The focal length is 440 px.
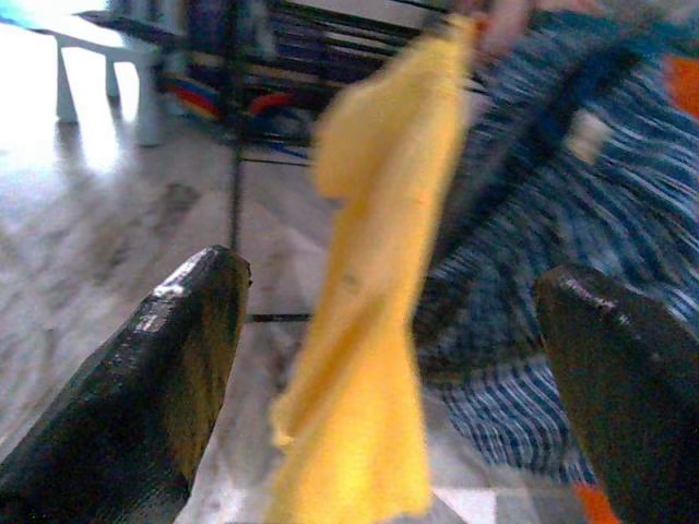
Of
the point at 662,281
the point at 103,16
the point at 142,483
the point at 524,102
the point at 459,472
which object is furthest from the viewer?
the point at 103,16

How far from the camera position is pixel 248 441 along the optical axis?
773 millimetres

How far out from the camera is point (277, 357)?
899mm

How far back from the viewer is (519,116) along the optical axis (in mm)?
436

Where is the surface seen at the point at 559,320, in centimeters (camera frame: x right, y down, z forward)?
(4.1, 1.3, 8.6)

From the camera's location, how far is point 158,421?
2.41 inches

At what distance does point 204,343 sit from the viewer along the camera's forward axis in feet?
0.241

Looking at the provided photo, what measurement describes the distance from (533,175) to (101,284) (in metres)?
0.853

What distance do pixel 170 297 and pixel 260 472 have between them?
2.534ft

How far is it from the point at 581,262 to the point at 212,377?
358 millimetres

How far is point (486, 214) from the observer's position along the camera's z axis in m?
0.469

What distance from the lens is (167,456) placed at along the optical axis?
0.065 m

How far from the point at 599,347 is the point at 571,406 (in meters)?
0.018

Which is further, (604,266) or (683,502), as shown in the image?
(604,266)

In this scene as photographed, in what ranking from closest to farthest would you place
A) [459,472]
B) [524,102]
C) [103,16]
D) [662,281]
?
[662,281] → [524,102] → [459,472] → [103,16]

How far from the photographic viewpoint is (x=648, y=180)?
32.0 cm

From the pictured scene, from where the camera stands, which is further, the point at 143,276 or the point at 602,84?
the point at 143,276

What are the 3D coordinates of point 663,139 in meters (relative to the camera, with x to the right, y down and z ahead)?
(0.228, -0.084, 0.319)

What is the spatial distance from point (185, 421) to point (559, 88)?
423mm

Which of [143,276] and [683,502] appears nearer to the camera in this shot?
[683,502]

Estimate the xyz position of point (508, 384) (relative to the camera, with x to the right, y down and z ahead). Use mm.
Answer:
(160, 130, 443)

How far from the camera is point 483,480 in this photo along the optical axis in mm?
839

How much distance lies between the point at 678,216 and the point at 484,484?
2.316 ft
